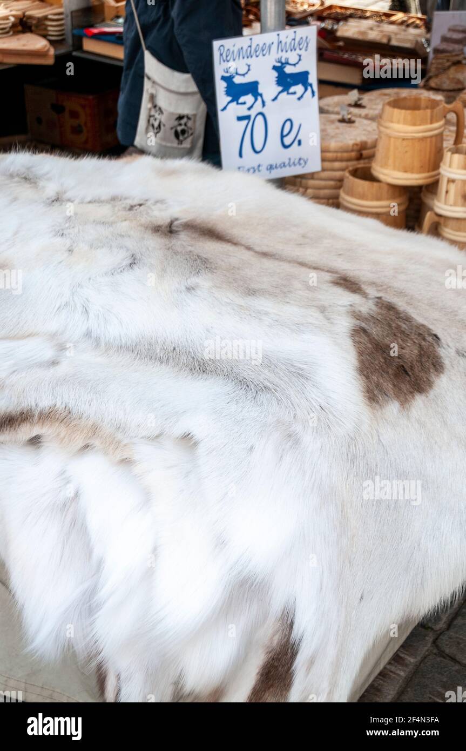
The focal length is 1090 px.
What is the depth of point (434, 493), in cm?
156.1
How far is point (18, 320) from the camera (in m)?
1.685
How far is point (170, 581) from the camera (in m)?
1.467
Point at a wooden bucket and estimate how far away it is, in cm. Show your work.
Pixel: (413, 140)
Edge pixels: (386, 182), (437, 100)
Size in the image = √((437 - 386)² + (182 - 100)²) = 97 px
Actual size ≈ 17.4 cm
Distance from the camera = focal length × actual size / size in the image = 1090 × 17.4 / 97 = 195.5 cm
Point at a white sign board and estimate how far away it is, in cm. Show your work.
Pixel: (269, 103)
Edge pixels: (265, 34), (271, 176)
Size in the image = √((271 - 265)² + (176 - 34)²) = 142 px
Actual size ≈ 27.8 cm
Distance from the camera = focal length × actual size / size in the image = 1090 × 27.8 / 142 = 213.4 cm
